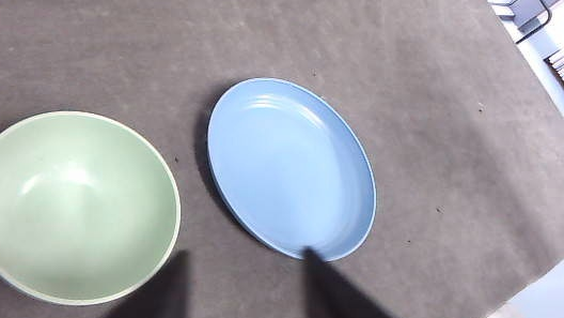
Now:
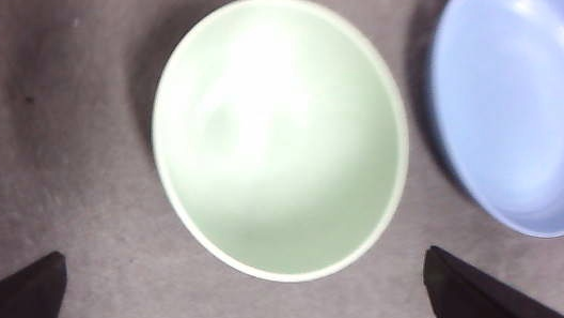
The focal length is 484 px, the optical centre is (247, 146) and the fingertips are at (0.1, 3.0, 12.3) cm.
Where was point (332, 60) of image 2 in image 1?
[121, 152]
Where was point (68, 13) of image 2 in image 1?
out of view
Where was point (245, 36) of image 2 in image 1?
[46, 142]
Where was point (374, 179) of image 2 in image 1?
[163, 229]
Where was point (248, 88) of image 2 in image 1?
[59, 183]
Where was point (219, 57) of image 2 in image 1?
[28, 160]
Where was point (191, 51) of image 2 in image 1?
out of view
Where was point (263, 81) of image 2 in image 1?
[71, 176]
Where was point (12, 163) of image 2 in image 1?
out of view
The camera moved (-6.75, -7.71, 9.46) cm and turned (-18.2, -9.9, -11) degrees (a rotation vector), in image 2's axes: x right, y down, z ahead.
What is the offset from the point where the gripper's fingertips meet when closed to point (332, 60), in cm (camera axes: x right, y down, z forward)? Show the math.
In image 1: (121, 152)
Lens distortion: small
Without the rotation = (121, 152) rotated by (18.2, 9.9, 11) degrees = (219, -21)
Shift in x = 219 - 332 = -113 px
Pixels from centre = 219 - 247 = -28 px
Depth = (focal length * move right - pixels from centre * move ahead) / shift = (484 * (-6.75) - (-28) * 9.46) / (-113) = (-3267 - (-264.88)) / (-113) = -3002.12 / (-113) = 26.6 cm
Right of the camera = (x - centre x) * depth / focal length = (332 - 247) * 26.6 / 484 = 4.7 cm
Down from the camera = (y - centre y) * depth / focal length = (60 - 146) * 26.6 / 484 = -4.7 cm
From the fingertips = (right, down, depth) - fingertips = (4.7, -4.7, 26.6) - (0.1, 3.0, 12.3) = (4.6, -7.7, 14.3) cm
Would the fingertips close on that exact spot? no
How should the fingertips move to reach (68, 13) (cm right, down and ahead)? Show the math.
In image 1: out of view, so can't triangulate
Estimated depth ≈ 25.2 cm
Right of the camera = (x - centre x) * depth / focal length = (68 - 247) * 25.2 / 484 = -9.3 cm
Down from the camera = (y - centre y) * depth / focal length = (13 - 146) * 25.2 / 484 = -6.9 cm
From the fingertips = (right, down, depth) - fingertips = (-9.3, -6.9, 25.2) - (0.1, 3.0, 12.3) = (-9.4, -9.9, 12.9) cm
Would the fingertips close on that exact spot? no
